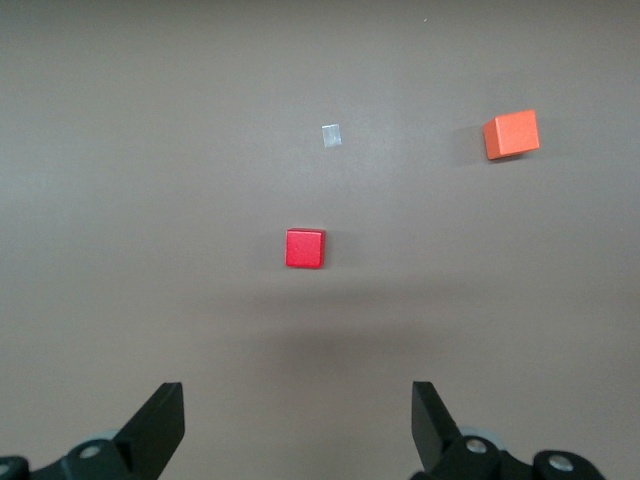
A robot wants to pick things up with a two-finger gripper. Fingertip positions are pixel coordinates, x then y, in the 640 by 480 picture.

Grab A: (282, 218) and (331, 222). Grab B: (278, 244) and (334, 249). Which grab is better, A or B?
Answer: B

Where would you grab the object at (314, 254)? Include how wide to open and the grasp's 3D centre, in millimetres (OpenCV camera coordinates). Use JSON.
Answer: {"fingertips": [[282, 246], [330, 248]], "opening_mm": 69, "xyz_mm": [-24, 4, 551]}

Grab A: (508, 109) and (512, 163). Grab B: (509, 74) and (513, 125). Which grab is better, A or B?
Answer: A

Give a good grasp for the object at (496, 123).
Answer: [[502, 111], [515, 162]]

